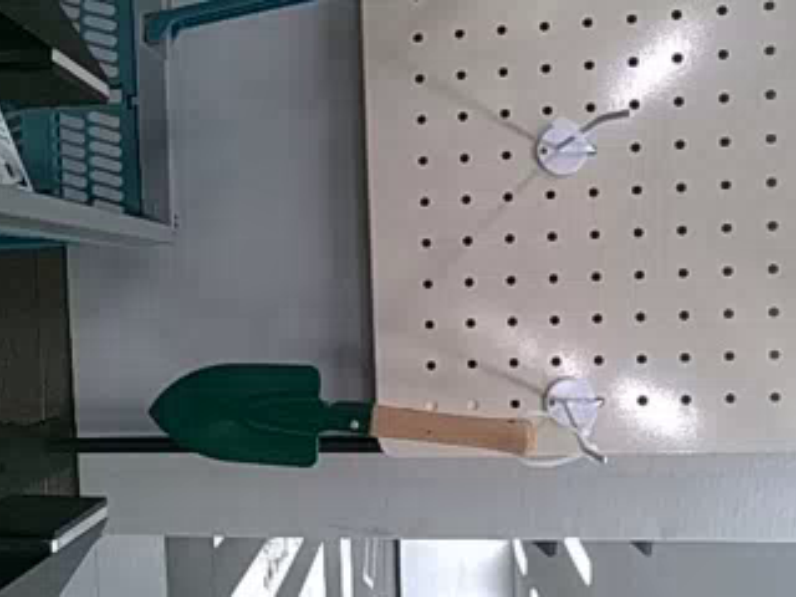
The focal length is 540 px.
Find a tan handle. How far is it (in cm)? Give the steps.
Location: (506, 436)
Opposite edges: (371, 422), (532, 438)
Size in the image = √((532 - 371)² + (438 - 422)²) = 162 px
True size ≈ 8.9 cm
Depth = focal length · true size / size in the image = 540 · 8.9 / 162 = 29.7 cm
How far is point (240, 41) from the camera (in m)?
0.421
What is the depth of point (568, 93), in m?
0.368
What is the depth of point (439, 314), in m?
0.382
